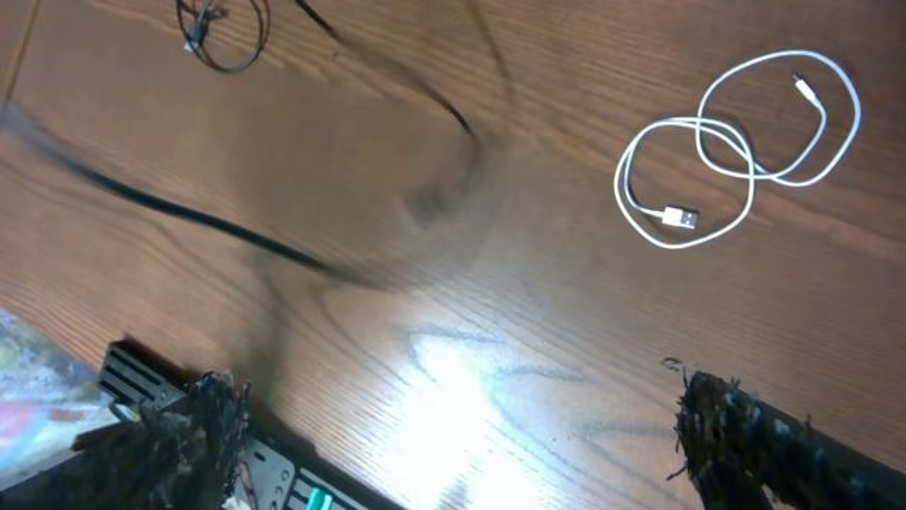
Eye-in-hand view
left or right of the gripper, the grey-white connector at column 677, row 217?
Right.
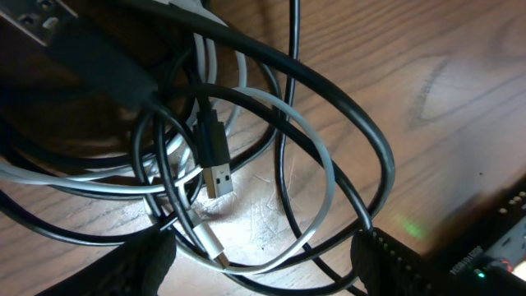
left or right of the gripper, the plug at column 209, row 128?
Left.
